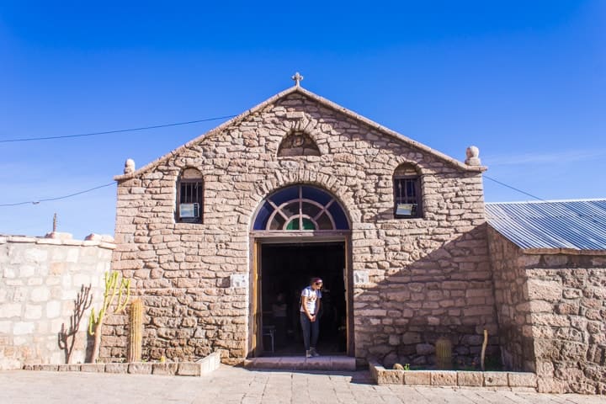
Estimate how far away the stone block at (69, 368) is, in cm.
780.3
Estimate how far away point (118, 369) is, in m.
7.695
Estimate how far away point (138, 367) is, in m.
7.652
